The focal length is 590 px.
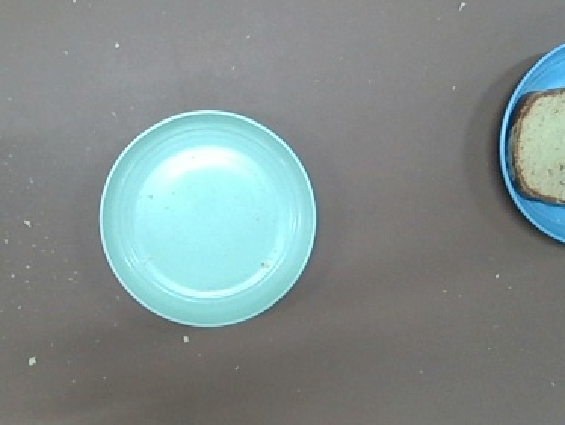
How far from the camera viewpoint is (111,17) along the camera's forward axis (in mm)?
532

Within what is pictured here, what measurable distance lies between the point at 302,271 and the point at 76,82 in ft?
0.916

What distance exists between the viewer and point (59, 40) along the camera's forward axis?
52.6cm

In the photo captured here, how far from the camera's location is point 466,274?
0.598 m

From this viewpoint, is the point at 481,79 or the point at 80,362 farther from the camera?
the point at 481,79

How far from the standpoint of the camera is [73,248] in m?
0.540

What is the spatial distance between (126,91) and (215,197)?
0.129 m

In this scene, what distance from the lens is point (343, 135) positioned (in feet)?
1.874

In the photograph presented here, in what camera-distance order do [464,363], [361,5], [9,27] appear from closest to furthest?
[9,27], [361,5], [464,363]

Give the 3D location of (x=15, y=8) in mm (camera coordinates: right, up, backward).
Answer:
(-244, 187, -518)

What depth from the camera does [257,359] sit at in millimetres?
572

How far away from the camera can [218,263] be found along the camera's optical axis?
0.555 meters

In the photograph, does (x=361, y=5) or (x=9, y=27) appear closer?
(x=9, y=27)

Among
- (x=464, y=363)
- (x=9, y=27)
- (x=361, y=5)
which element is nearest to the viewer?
(x=9, y=27)

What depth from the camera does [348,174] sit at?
574 mm

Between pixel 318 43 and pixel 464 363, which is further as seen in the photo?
pixel 464 363

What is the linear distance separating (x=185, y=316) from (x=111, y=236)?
0.102 meters

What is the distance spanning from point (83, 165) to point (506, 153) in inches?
15.81

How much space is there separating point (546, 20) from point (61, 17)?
17.99 inches

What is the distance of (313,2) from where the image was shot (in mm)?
559

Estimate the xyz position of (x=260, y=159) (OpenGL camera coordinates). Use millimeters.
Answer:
(-22, 49, -548)

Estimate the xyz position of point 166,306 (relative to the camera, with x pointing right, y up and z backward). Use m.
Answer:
(-0.109, -0.088, -0.541)

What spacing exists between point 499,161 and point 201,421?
1.269 feet
